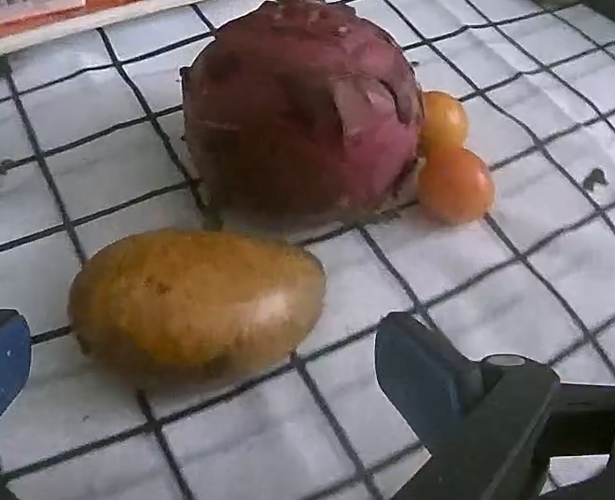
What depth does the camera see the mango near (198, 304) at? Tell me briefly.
The camera depth at the mango near (198, 304) is 18.1 cm.

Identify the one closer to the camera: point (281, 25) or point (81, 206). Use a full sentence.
Point (281, 25) and point (81, 206) differ in depth, and the closer of them is point (281, 25).

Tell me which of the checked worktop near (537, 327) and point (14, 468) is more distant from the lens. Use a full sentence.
Of the two, the checked worktop near (537, 327) and point (14, 468), the farther is the checked worktop near (537, 327).

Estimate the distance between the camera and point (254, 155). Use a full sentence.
The estimated depth of point (254, 155) from the camera is 20.3 cm.

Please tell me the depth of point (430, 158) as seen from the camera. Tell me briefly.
The range from the camera to point (430, 158) is 24.9 cm.

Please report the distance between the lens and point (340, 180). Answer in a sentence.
The distance from the camera to point (340, 180) comes out to 20.4 cm.

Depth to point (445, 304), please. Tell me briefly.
Looking through the camera, point (445, 304) is about 23.2 cm away.

